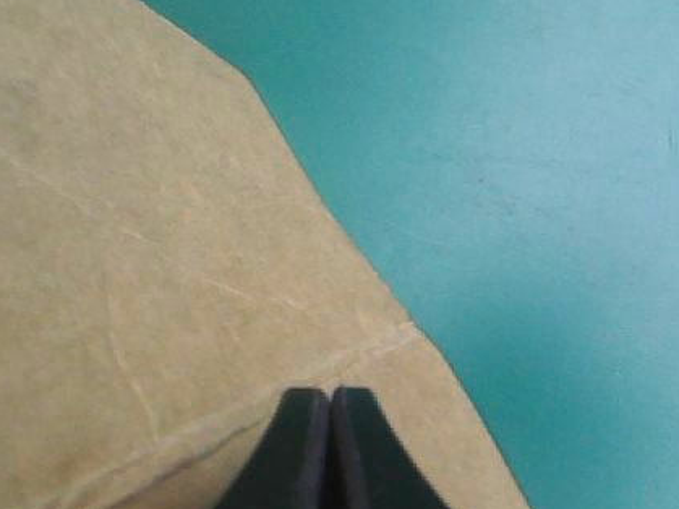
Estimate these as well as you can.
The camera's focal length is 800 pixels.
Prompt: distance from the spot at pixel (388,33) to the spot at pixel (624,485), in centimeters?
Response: 14.5

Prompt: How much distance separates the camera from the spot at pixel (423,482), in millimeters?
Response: 93

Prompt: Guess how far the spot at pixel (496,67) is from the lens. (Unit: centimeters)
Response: 23.4

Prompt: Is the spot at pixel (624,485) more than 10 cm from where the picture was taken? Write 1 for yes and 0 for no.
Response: 1

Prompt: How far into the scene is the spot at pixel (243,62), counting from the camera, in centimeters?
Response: 25.3

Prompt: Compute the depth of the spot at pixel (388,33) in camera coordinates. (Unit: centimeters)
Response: 24.2

